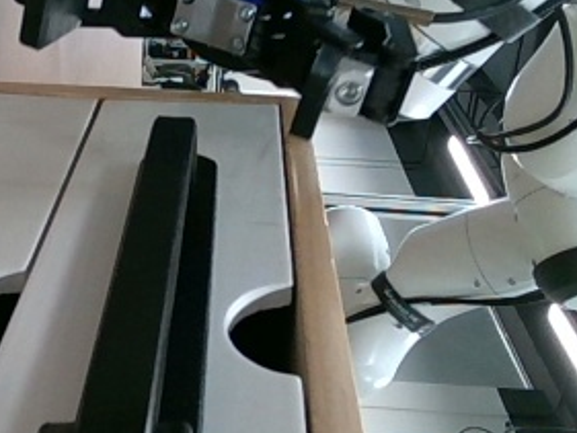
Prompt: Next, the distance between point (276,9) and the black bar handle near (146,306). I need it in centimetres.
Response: 20.3

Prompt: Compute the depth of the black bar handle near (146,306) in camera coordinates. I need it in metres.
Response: 0.173

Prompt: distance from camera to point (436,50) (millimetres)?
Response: 460

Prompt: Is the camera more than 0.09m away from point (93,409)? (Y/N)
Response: Y.

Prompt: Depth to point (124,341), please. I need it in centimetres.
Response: 16.2

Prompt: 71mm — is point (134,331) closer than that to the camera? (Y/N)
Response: N.

